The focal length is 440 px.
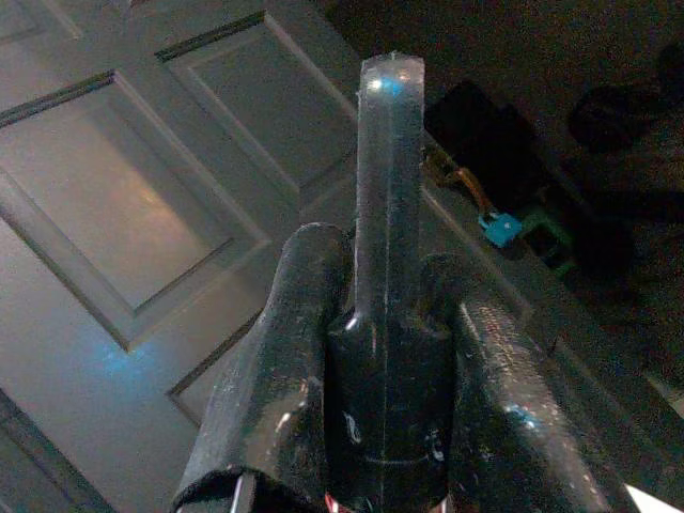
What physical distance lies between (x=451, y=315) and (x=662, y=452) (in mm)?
1053

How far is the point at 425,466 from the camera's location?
6.9cm

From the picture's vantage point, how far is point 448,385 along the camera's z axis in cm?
6.9

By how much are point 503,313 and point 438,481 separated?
29mm

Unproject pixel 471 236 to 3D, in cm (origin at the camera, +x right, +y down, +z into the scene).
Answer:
(24.2, -3.6, 83.9)

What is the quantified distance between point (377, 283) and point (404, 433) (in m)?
0.024

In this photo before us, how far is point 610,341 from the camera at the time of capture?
89.3 cm

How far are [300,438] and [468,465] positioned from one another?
0.024 meters

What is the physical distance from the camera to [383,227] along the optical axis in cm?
6.9

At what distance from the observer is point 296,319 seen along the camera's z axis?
2.63 inches

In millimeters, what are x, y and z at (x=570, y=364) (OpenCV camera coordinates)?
(430, 209, 833)

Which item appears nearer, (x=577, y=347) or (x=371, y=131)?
(x=371, y=131)

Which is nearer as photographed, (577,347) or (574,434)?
(574,434)

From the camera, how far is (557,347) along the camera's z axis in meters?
0.833

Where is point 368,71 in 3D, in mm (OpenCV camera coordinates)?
(4, -30, 72)

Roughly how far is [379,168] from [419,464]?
0.047 metres

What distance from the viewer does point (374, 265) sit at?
6.9 centimetres

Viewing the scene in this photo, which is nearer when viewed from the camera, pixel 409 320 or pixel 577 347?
pixel 409 320

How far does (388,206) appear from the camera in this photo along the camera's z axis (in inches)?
2.70

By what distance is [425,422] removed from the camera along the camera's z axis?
6.9 cm
